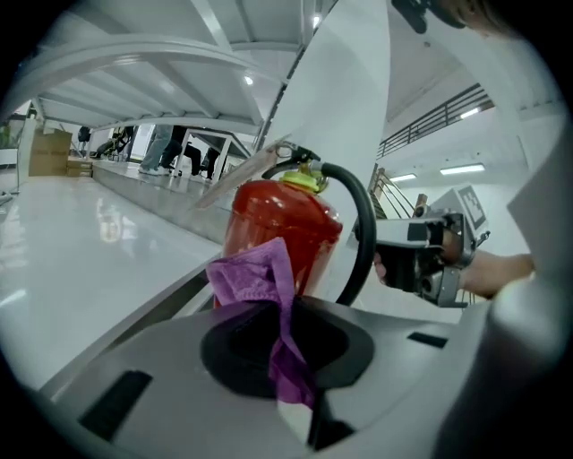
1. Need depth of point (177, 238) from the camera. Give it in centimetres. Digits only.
38.0
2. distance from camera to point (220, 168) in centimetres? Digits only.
162.4
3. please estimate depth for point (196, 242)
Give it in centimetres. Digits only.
40.3
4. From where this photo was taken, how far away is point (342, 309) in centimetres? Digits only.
7.1
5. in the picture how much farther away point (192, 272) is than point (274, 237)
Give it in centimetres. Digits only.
17.1
